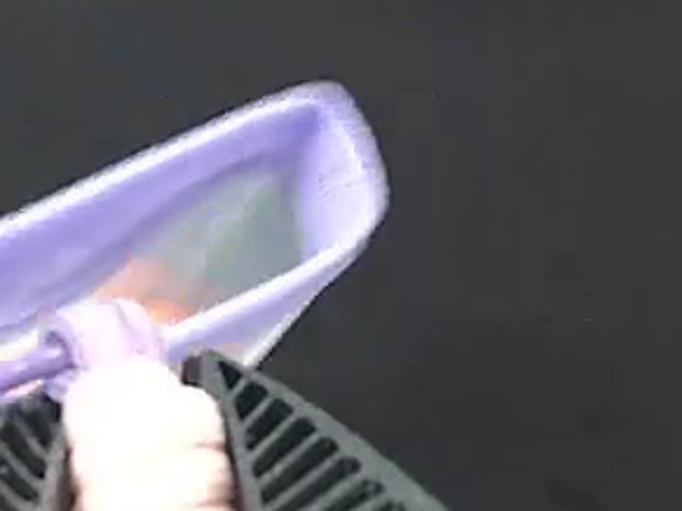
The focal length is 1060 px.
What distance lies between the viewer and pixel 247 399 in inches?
4.76

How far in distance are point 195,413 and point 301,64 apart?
284mm

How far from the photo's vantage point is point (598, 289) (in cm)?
38.6

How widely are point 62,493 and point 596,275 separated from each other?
30.7 cm

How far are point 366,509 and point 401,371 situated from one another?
266 mm

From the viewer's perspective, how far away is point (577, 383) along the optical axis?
1.235 feet

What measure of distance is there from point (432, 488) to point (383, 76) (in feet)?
0.479

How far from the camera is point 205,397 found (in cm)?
11.7

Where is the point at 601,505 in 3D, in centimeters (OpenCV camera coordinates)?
(8.5, 8.2, 36.8)

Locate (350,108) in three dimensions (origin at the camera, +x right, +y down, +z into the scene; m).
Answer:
(0.003, -0.053, 0.384)

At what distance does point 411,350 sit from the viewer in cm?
36.7

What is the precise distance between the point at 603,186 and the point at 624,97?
0.037 meters

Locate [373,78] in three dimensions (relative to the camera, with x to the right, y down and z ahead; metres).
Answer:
(0.012, -0.065, 0.389)

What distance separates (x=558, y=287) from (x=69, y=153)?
177 mm

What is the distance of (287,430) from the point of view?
11.2cm

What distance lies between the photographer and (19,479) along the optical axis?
0.338 ft

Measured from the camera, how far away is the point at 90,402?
11.2cm

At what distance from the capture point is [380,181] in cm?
37.9
